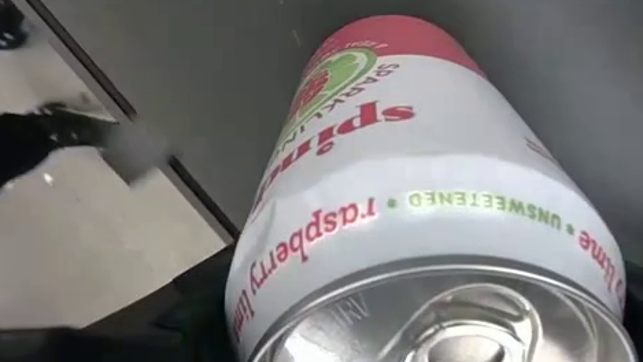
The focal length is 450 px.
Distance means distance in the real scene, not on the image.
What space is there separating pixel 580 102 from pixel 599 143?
2.3cm

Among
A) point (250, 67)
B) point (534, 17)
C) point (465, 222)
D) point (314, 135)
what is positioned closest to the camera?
point (465, 222)

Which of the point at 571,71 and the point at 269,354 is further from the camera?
the point at 571,71

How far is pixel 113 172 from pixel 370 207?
129.5 centimetres

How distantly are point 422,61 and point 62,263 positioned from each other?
62.46 inches

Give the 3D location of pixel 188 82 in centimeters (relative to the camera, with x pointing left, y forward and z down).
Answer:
(6.4, 22.2, -4.8)

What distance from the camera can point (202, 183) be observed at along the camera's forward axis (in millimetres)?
250

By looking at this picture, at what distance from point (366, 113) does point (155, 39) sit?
170mm

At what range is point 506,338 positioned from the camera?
68 mm

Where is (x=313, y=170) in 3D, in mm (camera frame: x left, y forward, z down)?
(1, 74, -2)

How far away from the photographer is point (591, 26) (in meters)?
0.168

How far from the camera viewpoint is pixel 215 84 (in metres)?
0.219

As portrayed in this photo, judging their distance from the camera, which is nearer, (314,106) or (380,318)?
(380,318)

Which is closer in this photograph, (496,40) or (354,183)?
(354,183)

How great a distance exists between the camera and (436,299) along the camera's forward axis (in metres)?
0.066

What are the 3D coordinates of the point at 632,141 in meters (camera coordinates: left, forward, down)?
(-0.141, 0.185, -0.018)

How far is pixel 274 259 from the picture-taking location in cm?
6.6

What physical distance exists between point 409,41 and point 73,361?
10.4 cm

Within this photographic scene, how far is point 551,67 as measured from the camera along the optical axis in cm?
17.9

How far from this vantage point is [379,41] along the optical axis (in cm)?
12.0

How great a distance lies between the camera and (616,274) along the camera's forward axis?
63mm

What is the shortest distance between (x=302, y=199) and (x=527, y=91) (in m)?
0.155

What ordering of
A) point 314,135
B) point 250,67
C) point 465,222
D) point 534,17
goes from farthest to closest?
point 250,67 → point 534,17 → point 314,135 → point 465,222
